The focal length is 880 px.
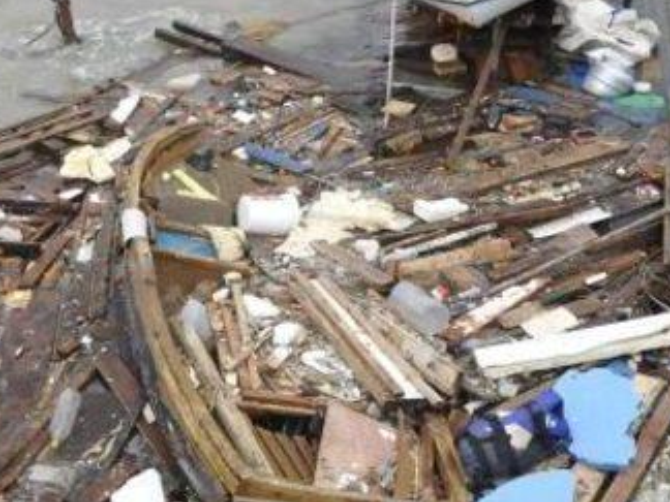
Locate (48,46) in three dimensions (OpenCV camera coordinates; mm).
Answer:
(-5216, -3729, 15746)

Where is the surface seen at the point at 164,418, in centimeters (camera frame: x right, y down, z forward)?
(-132, 129, 691)

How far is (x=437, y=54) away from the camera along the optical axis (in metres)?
14.1

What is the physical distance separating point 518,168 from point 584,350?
382 cm

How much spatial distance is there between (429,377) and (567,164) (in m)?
4.69

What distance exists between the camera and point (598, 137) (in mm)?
11933

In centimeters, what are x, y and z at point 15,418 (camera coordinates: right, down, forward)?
(-285, 149, 797)

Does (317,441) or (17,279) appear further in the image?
(17,279)

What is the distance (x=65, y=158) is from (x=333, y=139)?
3718 mm

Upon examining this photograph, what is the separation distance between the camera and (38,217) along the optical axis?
35.4 feet

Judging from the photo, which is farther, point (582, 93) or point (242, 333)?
point (582, 93)

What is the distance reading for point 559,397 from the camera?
24.2 ft

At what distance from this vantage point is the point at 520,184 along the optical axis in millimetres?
10896

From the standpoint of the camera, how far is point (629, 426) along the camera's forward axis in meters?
7.13

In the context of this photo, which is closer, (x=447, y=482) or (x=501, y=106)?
(x=447, y=482)

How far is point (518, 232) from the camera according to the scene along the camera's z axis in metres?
9.87

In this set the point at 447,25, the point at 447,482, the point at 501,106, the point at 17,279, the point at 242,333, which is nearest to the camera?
the point at 447,482

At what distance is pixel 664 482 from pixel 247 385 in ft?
11.2

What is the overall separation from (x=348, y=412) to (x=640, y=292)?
3.39m

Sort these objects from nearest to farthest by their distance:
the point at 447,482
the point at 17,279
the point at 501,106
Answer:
the point at 447,482 → the point at 17,279 → the point at 501,106

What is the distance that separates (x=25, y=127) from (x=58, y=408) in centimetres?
633

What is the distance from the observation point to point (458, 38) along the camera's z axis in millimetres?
14690

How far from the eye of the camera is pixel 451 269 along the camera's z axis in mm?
9277
